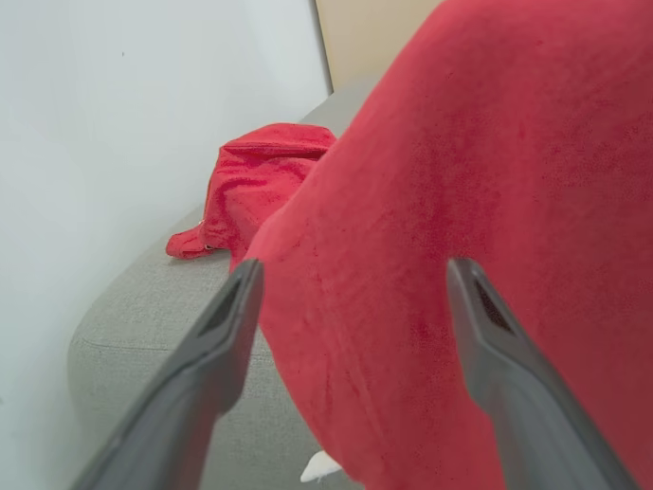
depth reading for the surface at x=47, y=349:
21.7 in
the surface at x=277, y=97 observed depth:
42.6 in
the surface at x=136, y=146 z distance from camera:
27.4 in
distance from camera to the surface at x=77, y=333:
18.5 in
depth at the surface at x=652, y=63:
3.7 in
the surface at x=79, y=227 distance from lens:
23.7 in
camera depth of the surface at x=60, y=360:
22.3 in
